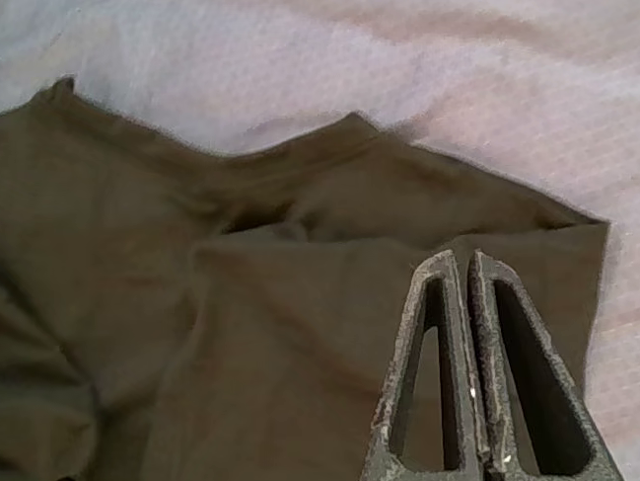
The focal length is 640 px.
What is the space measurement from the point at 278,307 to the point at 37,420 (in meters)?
0.153

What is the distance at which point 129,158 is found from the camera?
0.401m

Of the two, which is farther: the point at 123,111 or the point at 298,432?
the point at 123,111

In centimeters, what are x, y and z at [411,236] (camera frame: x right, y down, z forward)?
(5.0, -0.2, 34.4)

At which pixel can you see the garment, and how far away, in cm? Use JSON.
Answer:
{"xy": [122, 293], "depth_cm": 38.3}

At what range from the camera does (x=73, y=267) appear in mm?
395

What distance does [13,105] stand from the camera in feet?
1.485

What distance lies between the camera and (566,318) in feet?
1.000

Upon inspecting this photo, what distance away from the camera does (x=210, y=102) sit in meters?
0.412

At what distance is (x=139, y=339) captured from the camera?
37.4 cm

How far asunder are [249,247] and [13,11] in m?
0.261

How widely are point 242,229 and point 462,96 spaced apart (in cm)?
14.8

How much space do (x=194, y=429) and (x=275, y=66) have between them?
0.218m

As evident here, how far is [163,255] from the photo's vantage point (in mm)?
382

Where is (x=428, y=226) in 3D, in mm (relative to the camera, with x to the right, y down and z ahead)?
(59, -7, 344)

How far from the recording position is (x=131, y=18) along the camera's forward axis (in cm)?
44.3
